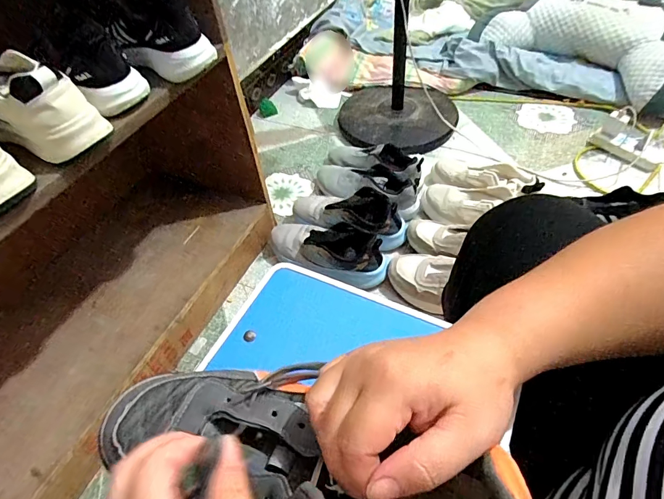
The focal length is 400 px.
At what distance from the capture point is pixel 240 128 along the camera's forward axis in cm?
77.2

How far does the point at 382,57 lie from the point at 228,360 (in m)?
1.298

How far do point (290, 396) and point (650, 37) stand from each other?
1393 millimetres

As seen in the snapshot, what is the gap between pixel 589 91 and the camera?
1.183 metres

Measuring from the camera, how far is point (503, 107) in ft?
4.150

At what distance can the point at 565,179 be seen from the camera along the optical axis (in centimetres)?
103.8

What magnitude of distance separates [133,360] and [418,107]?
1.022m

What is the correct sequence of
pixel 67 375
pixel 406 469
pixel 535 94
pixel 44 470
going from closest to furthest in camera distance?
pixel 406 469
pixel 44 470
pixel 67 375
pixel 535 94

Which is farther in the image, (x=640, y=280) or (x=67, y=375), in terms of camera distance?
(x=67, y=375)

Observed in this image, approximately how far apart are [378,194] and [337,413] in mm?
760

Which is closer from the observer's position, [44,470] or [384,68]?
[44,470]

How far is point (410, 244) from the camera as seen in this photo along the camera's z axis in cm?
92.9

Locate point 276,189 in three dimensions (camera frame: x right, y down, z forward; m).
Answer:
(-0.156, -0.170, 1.137)

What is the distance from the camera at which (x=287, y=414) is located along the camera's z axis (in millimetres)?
247

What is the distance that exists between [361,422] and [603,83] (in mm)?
1366

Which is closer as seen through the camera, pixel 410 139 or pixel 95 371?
pixel 95 371

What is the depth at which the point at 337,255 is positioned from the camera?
0.845 meters

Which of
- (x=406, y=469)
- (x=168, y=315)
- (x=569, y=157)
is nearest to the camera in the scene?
(x=406, y=469)

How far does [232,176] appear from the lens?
0.874m

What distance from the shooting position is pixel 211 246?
864mm

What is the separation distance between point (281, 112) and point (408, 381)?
1.317 m

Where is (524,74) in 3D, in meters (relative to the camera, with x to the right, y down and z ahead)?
(0.596, -0.543, 1.247)

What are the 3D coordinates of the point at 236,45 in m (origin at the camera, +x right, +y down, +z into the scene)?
(-0.300, -0.639, 1.259)
